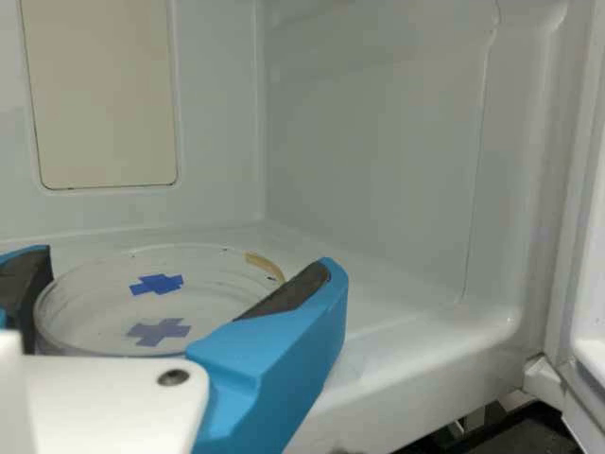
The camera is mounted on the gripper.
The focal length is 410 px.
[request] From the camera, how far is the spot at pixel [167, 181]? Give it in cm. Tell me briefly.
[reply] From the lens, the spot at pixel [167, 181] is about 36.4 centimeters away.
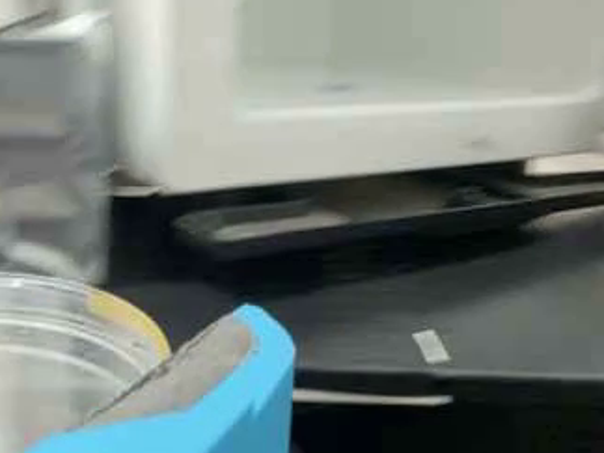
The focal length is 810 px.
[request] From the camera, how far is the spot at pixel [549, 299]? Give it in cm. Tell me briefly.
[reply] From the lens, the spot at pixel [549, 299] is about 36.9 centimeters away.
